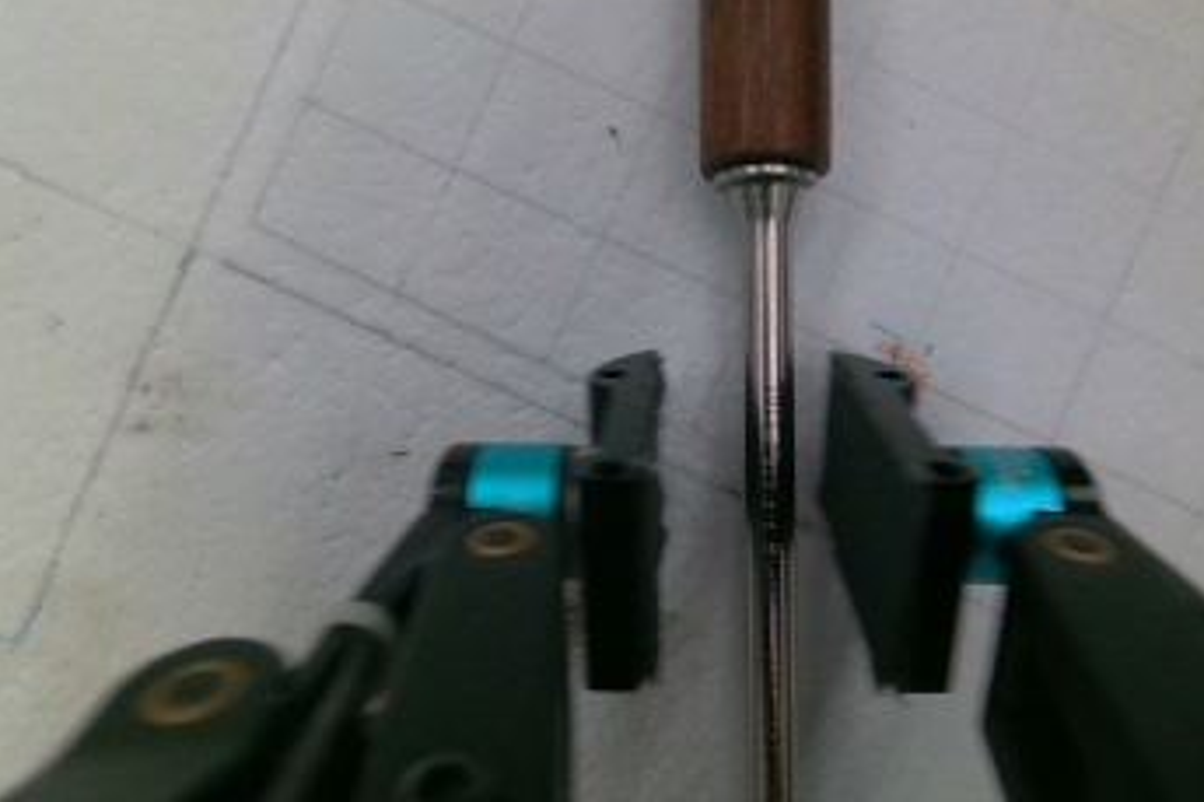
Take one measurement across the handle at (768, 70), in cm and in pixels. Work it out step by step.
Real span ≈ 1.6 cm
Opposite edges: (701, 70), (827, 70)
Span in the image = 827 − 701 = 126 px
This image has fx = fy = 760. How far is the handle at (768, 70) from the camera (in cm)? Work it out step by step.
Depth = focal length × real span ÷ span in the image = 760 × 1.6 ÷ 126 = 9.7 cm
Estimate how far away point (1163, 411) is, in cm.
11.0
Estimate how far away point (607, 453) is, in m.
0.070
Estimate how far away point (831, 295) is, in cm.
11.0
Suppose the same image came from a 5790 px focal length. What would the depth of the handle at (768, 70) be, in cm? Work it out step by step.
Depth = focal length × real span ÷ span in the image = 5790 × 1.6 ÷ 126 = 73.5 cm
